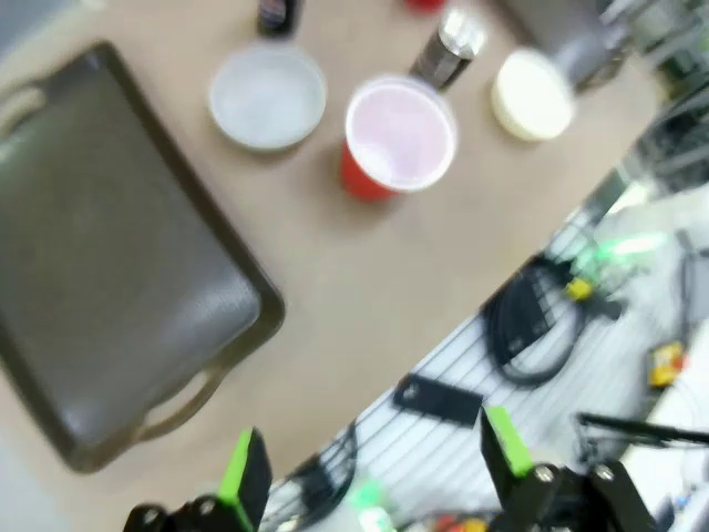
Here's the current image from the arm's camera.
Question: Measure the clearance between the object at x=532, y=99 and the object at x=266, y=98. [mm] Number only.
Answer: 210

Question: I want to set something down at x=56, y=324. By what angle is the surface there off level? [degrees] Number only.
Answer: 1

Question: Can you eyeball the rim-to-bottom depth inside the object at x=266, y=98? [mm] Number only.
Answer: 49

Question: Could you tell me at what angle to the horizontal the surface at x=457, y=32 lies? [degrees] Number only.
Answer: 4

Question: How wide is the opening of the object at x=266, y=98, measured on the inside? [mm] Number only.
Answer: 105

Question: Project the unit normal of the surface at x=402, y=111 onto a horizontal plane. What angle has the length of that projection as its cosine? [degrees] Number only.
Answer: 84

